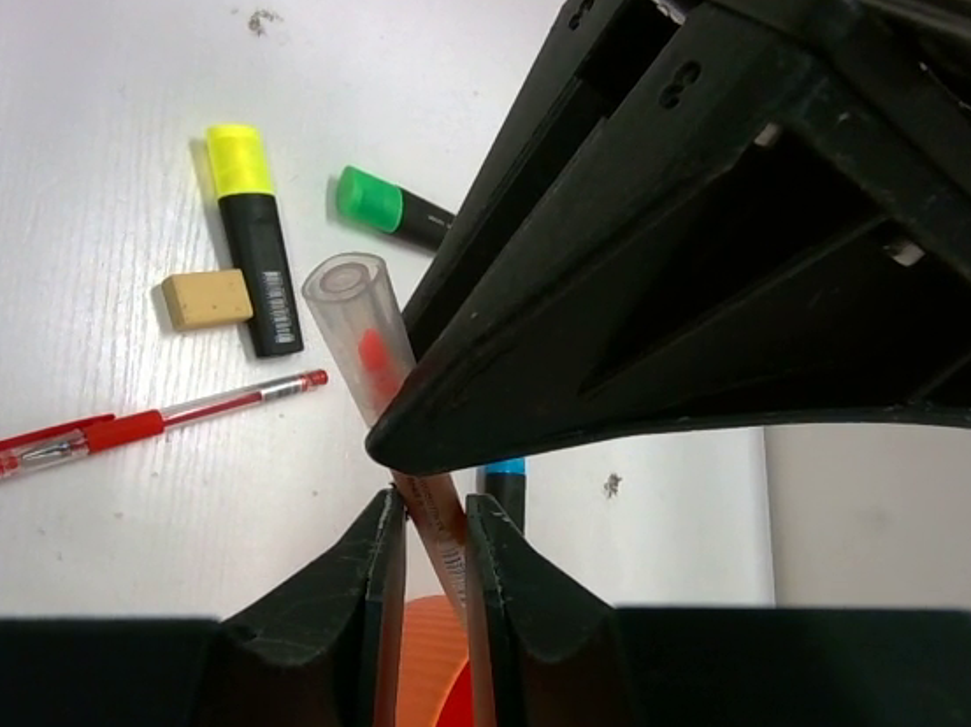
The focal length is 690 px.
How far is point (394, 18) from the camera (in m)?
0.410
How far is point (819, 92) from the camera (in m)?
0.065
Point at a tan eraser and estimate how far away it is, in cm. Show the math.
Location: (202, 299)
Edges: (167, 304), (246, 293)
Size in the image = √((246 − 167)² + (304 − 293)²) = 80 px
Real size ≈ 3.3 cm
Depth = focal length × real size / size in the image = 690 × 3.3 / 80 = 28.5 cm
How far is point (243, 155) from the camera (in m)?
0.305
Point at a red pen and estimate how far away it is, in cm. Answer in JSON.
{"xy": [43, 448], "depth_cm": 24.3}
